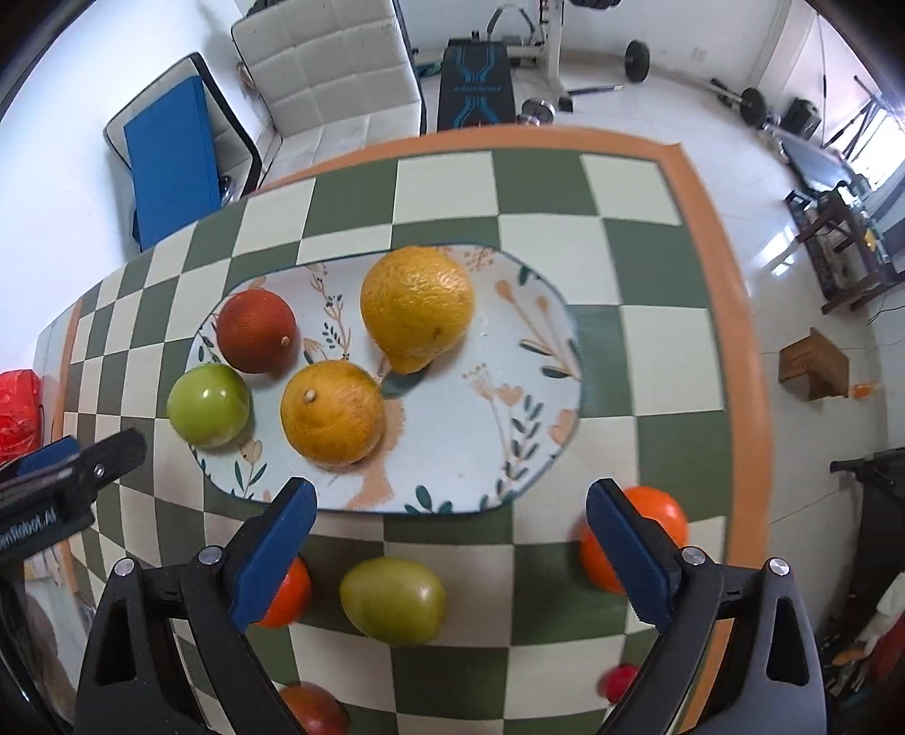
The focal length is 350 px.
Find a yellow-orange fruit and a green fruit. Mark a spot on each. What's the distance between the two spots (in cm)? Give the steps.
Yellow-orange fruit: pixel (332, 411), depth ~ 16.1 cm
Green fruit: pixel (392, 601), depth ~ 15.3 cm
Gap in the image plane ~ 10.2 cm
Depth gap = 16.1 - 15.3 = 0.8 cm
Total distance = sqrt(gap in the image plane**2 + depth gap**2) = sqrt(10.2**2 + 0.8**2) = 10.2 cm
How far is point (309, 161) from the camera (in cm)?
68.1
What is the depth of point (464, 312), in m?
0.173
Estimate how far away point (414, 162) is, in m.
0.259
